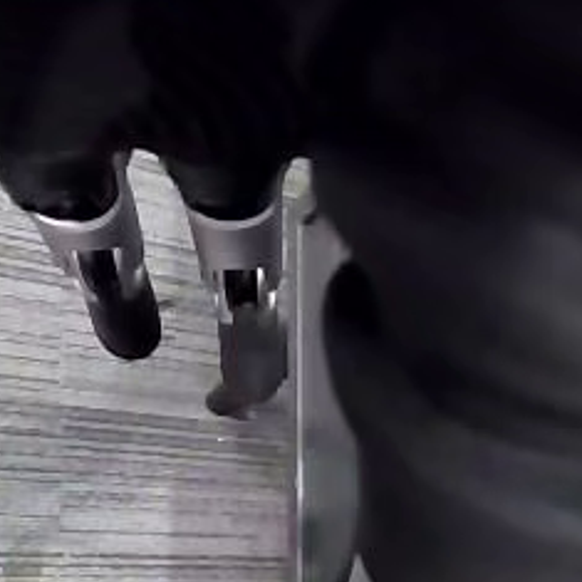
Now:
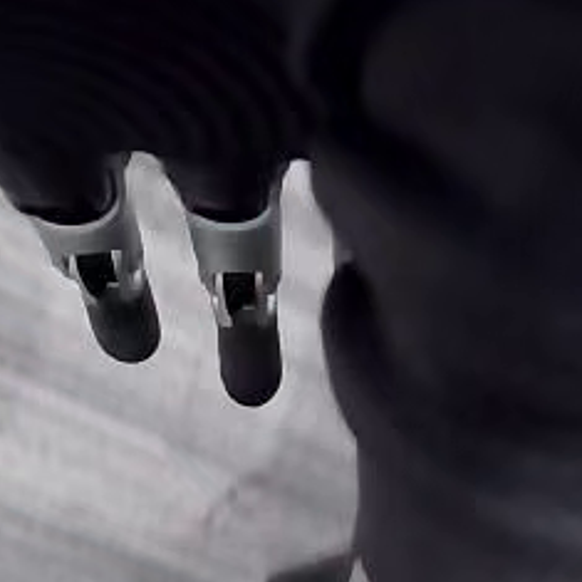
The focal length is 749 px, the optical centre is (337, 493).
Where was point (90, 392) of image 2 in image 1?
out of view
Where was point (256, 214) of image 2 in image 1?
on the gripper
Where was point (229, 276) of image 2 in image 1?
on the gripper
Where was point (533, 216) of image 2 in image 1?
on the gripper
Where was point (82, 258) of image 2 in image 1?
on the gripper
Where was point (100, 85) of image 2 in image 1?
on the gripper
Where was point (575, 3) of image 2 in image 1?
on the gripper
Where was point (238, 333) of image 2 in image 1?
on the gripper
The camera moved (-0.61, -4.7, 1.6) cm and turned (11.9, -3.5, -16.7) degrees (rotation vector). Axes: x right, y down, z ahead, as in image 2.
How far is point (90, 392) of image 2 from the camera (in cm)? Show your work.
Same point in image 1: out of view, so can't triangulate
Depth by eye ~ 58.1 cm
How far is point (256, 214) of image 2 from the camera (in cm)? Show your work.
Same point in image 1: it moves with the camera, so can't triangulate
Depth by eye ~ 13.7 cm
